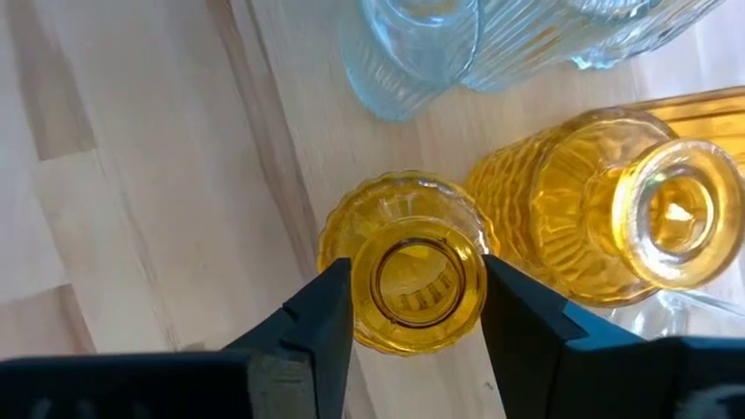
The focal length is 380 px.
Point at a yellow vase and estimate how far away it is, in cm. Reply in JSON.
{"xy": [408, 226], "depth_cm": 10.6}
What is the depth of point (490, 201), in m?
0.166
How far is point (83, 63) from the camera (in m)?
0.209
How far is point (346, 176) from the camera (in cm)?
19.3
